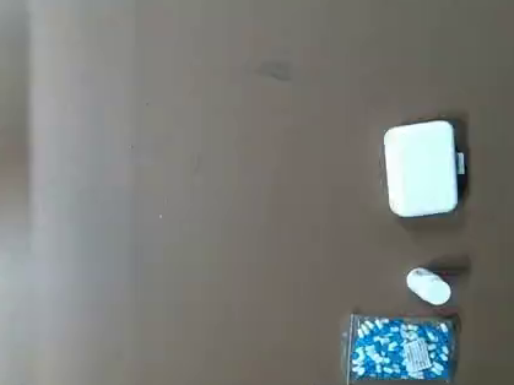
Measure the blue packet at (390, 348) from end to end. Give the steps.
Actual size ~ 14.5 cm
Edge pixels: (345, 348), (456, 348)
Apparent size = 456 - 345 = 111 px
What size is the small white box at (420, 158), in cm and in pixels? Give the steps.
Actual size ~ 11.0 cm
Edge pixels: (416, 122), (427, 215)
Apparent size = sqrt((427 - 416)**2 + (215 - 122)**2) = 94 px
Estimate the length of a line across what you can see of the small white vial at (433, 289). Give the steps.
Actual size ~ 5.7 cm
Edge pixels: (409, 271), (447, 300)
Apparent size = sqrt((447 - 409)**2 + (300 - 271)**2) = 48 px
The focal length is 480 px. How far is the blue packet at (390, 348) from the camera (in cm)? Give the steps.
Distance from the camera = focal length * actual size / apparent size = 480 * 14.5 / 111 = 62.7 cm
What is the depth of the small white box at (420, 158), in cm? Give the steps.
Distance from the camera = focal length * actual size / apparent size = 480 * 11.0 / 94 = 56.2 cm
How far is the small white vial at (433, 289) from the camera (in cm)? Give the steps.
Distance from the camera = focal length * actual size / apparent size = 480 * 5.7 / 48 = 57.0 cm
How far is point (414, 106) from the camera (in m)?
0.578
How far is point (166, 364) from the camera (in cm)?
64.0
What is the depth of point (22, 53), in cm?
58.3
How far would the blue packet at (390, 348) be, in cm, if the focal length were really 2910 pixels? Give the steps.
Distance from the camera = focal length * actual size / apparent size = 2910 * 14.5 / 111 = 380.1 cm
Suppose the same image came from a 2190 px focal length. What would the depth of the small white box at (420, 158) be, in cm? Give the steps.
Distance from the camera = focal length * actual size / apparent size = 2190 * 11.0 / 94 = 256.3 cm
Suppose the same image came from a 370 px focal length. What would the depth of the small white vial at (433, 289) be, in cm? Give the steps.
Distance from the camera = focal length * actual size / apparent size = 370 * 5.7 / 48 = 43.9 cm
